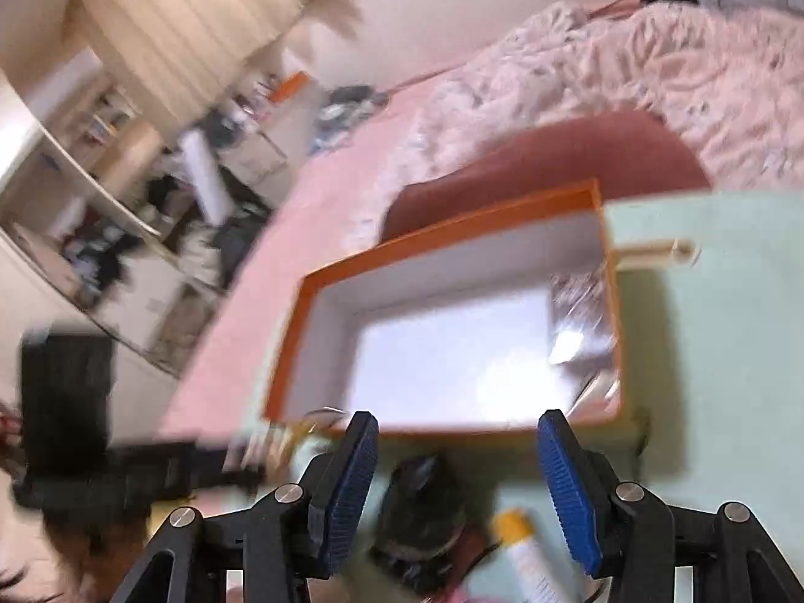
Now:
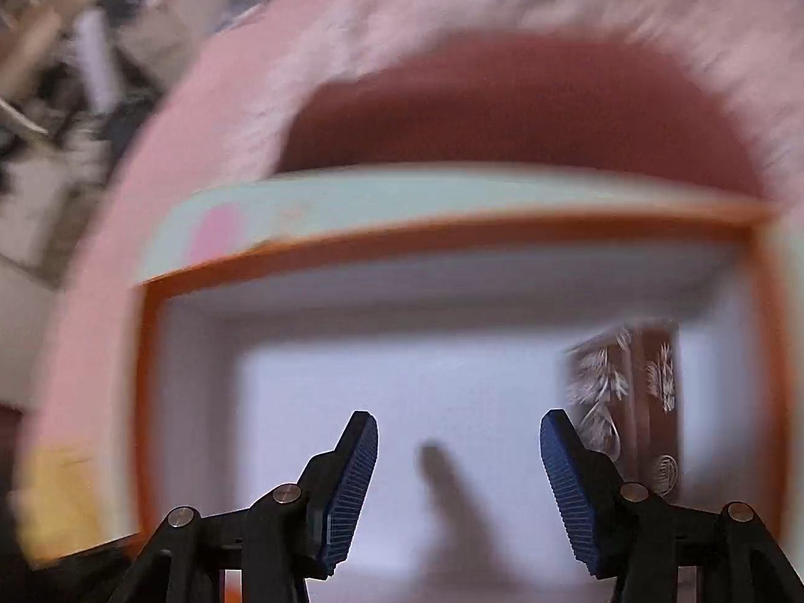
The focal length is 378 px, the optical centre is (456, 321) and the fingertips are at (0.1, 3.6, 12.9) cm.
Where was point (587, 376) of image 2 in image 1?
[567, 314]
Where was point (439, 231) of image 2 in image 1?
[472, 220]
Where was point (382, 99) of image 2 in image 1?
[452, 185]
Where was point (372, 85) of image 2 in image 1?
[445, 179]
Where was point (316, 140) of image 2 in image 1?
[400, 221]
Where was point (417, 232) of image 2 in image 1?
[458, 223]
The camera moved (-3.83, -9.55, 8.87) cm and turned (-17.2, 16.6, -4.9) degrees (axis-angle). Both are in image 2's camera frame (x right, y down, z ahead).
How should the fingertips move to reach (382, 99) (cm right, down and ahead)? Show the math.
In image 1: (452, 185)
Lens distortion: too large to triangulate
Depth ~ 17.2 cm
Right of the camera ~ -3.9 cm
Down from the camera ~ -11.7 cm
Offset = (right, down, depth) - fingertips = (-3.9, -11.7, 17.2) - (0.1, 3.6, 12.9) = (-4.0, -15.3, 4.3) cm
Between the fingers? no
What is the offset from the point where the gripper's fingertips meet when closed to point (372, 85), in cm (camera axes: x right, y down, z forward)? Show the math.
In image 1: (445, 179)
Lens distortion: too large to triangulate
Depth ~ 18.1 cm
Right of the camera ~ -4.8 cm
Down from the camera ~ -13.5 cm
Offset = (right, down, depth) - fingertips = (-4.8, -13.5, 18.1) - (0.1, 3.6, 12.9) = (-4.9, -17.1, 5.2) cm
Between the fingers? no
